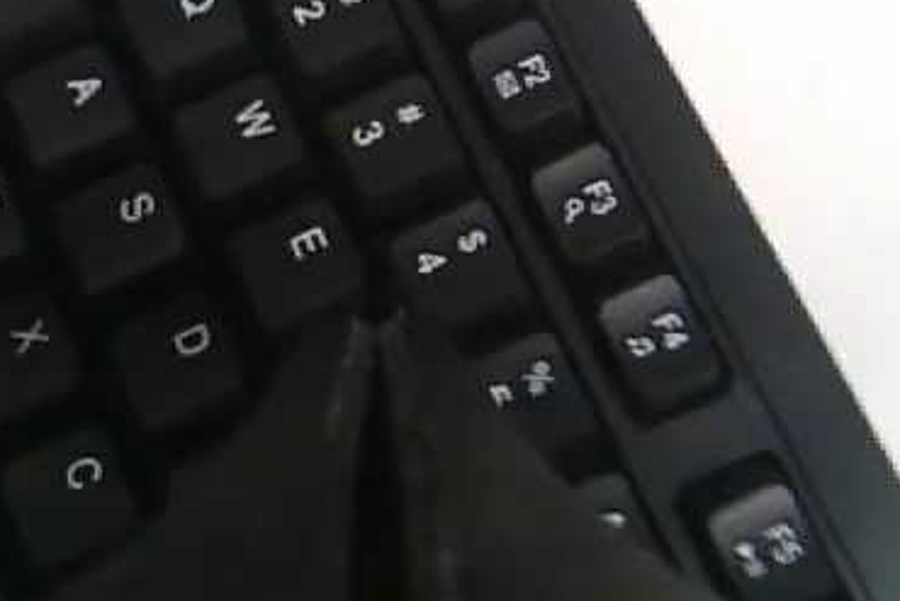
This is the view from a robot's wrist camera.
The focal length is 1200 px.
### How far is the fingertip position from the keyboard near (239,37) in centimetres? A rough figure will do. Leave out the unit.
7

